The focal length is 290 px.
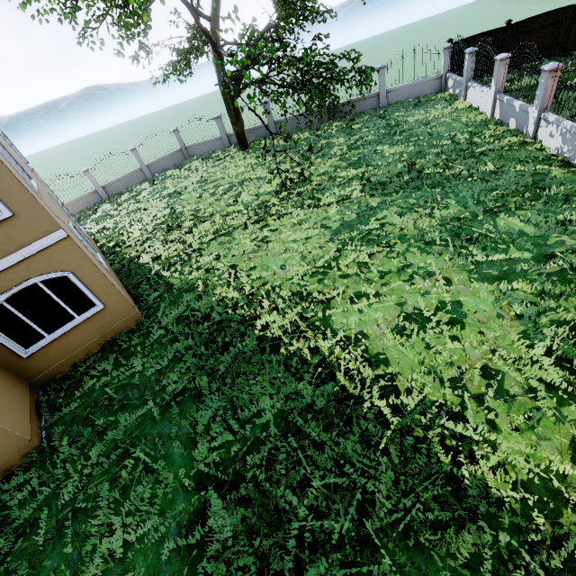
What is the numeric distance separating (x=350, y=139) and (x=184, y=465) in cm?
1713

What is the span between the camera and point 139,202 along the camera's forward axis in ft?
61.7

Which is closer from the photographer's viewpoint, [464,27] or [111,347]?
[111,347]

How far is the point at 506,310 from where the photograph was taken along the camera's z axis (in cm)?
590

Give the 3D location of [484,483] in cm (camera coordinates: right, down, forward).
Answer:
(291, 290, 427)

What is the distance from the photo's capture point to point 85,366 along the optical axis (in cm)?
818

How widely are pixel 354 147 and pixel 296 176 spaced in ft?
12.8

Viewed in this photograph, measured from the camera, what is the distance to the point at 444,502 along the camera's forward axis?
13.9 feet

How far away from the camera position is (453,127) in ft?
43.1

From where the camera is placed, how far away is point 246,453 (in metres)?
5.39

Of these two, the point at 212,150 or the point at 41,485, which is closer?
the point at 41,485

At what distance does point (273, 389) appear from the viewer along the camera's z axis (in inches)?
239

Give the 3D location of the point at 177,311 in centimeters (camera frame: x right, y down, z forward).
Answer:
(-336, 73, 878)

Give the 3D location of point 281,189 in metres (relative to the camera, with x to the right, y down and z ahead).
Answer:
(-0.30, -4.44, 12.98)

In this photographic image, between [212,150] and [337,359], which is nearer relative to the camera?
[337,359]

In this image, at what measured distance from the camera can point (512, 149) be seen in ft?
34.6

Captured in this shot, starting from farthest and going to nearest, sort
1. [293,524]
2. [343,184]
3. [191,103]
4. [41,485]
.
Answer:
[191,103] > [343,184] > [41,485] > [293,524]

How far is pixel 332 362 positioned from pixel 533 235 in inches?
244

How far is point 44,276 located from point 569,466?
10.7m

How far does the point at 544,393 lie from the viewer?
15.3 feet

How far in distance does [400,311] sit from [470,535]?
410 cm

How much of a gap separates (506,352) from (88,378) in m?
9.82

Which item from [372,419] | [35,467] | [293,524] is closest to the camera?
[293,524]
